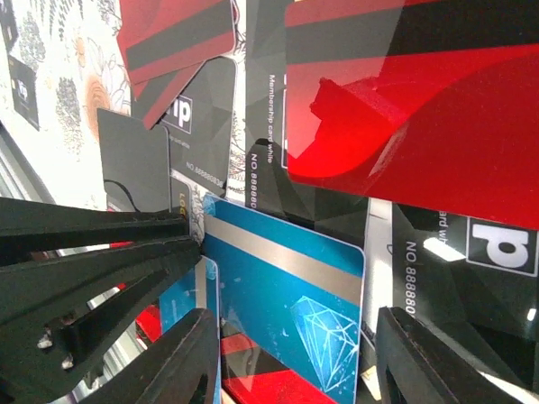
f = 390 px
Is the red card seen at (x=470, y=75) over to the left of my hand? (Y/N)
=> N
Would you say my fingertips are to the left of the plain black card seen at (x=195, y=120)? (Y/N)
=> N
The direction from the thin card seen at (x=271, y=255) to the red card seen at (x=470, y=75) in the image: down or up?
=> Up
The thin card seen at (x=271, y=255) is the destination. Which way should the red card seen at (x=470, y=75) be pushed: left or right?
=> Left
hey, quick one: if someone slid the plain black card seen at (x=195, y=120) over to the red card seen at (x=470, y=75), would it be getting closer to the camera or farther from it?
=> Closer
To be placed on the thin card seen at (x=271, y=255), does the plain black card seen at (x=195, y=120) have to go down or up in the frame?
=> Down
